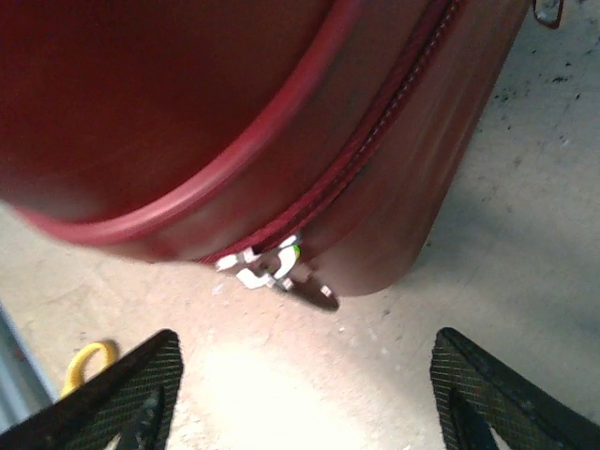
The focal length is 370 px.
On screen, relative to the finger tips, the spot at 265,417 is lower.
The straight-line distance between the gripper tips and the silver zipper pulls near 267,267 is 40 millimetres.
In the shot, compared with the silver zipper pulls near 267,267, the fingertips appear lower.
